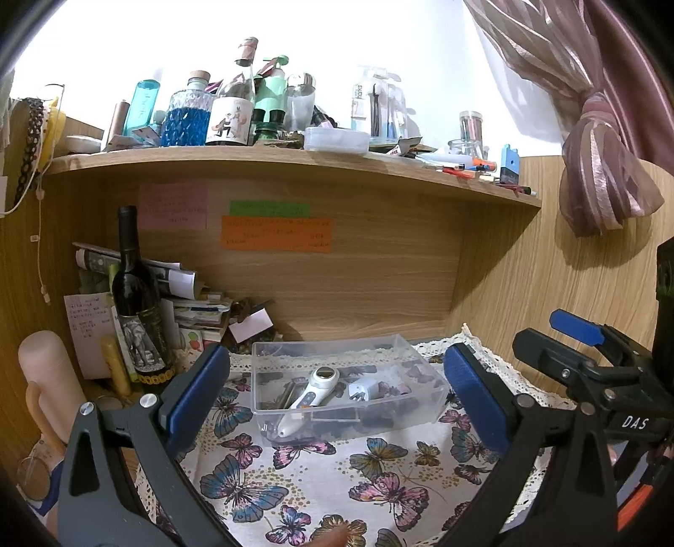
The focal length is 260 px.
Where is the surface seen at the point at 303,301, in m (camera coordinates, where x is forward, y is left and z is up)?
(0.512, 0.067, -0.061)

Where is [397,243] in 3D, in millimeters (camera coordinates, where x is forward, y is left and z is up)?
(531, -125, 59)

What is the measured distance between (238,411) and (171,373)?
0.370 feet

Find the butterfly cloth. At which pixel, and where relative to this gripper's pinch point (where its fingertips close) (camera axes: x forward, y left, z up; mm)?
(320, 476), offset (99, 19, -202)

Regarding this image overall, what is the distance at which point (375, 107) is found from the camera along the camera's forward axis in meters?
0.401

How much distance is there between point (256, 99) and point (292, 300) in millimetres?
378

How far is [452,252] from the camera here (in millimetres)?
572

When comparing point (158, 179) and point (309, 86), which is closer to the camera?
point (309, 86)

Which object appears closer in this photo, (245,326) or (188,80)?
(188,80)

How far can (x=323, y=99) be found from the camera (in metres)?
0.426

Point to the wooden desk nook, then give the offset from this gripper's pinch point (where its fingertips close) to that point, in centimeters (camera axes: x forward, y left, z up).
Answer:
[379,286], offset (41.6, -9.0, 0.2)

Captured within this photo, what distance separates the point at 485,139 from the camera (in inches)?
19.73

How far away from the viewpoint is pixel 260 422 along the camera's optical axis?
0.247 metres

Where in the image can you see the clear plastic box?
(421, 370)

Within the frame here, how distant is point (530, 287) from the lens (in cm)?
37.4

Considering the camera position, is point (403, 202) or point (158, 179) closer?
point (158, 179)

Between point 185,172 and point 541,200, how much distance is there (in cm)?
57.4

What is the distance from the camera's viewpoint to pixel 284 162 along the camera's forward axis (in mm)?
235

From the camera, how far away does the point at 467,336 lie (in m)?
0.520

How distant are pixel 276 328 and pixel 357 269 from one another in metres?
0.201
